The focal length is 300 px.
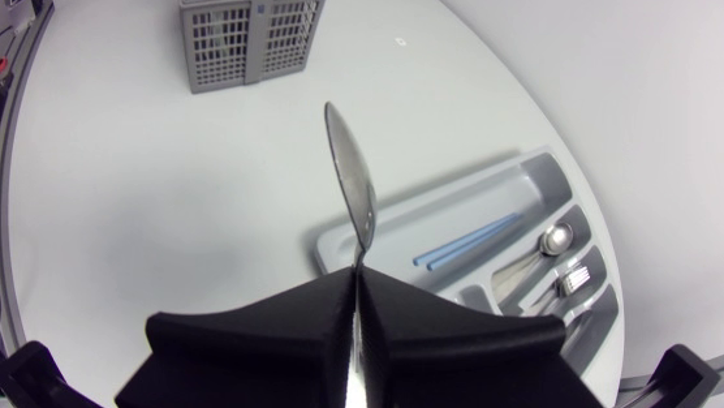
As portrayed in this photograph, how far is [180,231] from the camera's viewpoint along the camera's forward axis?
0.22 m

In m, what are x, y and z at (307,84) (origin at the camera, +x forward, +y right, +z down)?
(0.334, -0.065, -0.145)

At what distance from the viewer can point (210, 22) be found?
0.21 metres

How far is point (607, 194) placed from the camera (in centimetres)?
46.9

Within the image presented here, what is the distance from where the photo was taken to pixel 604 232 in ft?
1.45

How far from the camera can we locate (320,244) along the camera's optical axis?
228mm

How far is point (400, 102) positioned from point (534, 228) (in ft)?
0.76

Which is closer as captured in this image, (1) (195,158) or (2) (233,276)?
(2) (233,276)

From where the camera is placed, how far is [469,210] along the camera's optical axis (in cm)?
33.2

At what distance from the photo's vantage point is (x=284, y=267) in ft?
0.79

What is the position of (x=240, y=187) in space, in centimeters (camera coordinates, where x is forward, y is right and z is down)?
(25.6, -11.2, -1.5)

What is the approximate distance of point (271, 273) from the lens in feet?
0.77

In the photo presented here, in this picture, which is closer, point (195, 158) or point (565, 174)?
point (195, 158)

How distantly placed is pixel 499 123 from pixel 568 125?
0.726ft

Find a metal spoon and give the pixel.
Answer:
(350, 183)

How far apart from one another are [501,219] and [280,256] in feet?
0.88

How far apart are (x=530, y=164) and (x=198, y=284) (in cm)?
41.9

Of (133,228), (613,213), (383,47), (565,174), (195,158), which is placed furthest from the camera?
(613,213)
